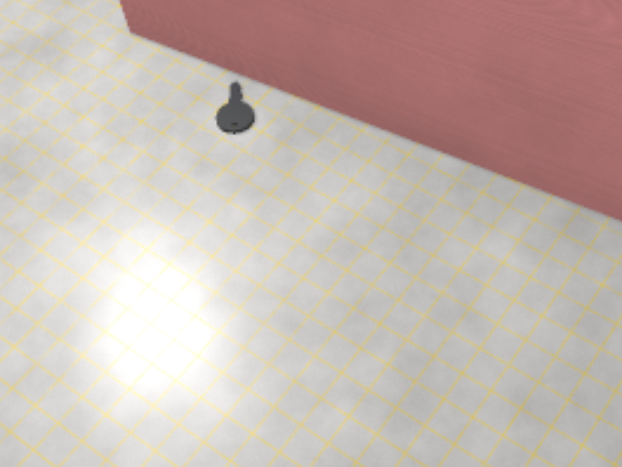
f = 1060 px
1. Find the depth of the surface at column 267, row 34. I need it in mm.
~681mm
2. In this picture, how far from the camera is the surface at column 578, row 20? I need it in mm.
~527mm
3. Distance, the surface at column 267, row 34 to the surface at column 578, row 20? I need it in mm.
~226mm
4. Find the depth of the surface at column 192, row 340. I need it in mm.
~622mm
5. the surface at column 620, row 83 vs the surface at column 531, row 152, which is further away
the surface at column 531, row 152
6. Checking: how far is the surface at column 210, row 395 from my camera right now? I need it in mm.
~601mm
